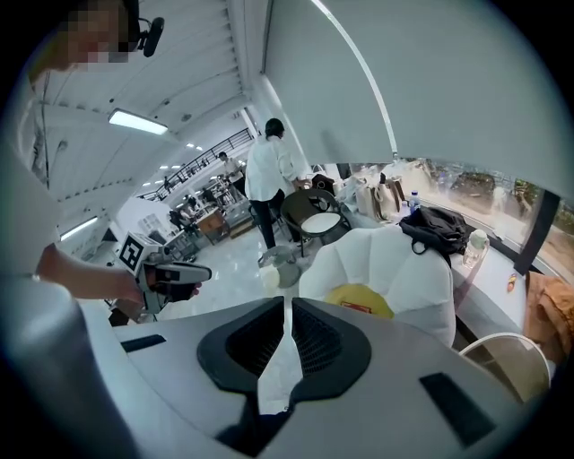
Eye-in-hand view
The spot at (322, 116) and the book at pixel (362, 307) differ in depth, and the closer of them is the book at pixel (362, 307).
The distance between the lens and the spot at (337, 115) is 89 cm.
From the viewpoint of this photo, the spot at (277, 291) is 129 cm away.
Judging by eye, the spot at (268, 301) is 10 cm from the camera.
In camera coordinates, the spot at (189, 201) has a depth of 337 cm.
Measured in 3D, the distance from the book at pixel (362, 307) to the spot at (189, 201) is 443 cm.
In this image, the depth of the spot at (368, 303) is roughly 64 cm.
